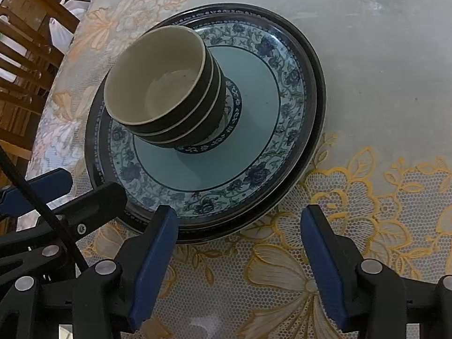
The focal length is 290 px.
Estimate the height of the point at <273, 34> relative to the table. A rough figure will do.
Approx. 25 millimetres.
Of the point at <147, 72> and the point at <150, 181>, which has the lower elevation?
The point at <150, 181>.
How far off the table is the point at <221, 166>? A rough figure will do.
Approx. 17 millimetres.
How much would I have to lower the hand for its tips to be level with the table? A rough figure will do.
Approx. 39 millimetres.
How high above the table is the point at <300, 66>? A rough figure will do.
Approx. 25 millimetres.
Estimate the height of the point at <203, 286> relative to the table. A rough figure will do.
Approx. 0 millimetres.
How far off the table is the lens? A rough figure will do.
Approx. 167 millimetres.
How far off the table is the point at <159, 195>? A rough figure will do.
Approx. 20 millimetres.
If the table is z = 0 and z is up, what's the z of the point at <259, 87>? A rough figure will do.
Approx. 15 millimetres.
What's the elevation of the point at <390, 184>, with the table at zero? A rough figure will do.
Approx. 0 millimetres.
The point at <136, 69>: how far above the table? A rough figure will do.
Approx. 61 millimetres.
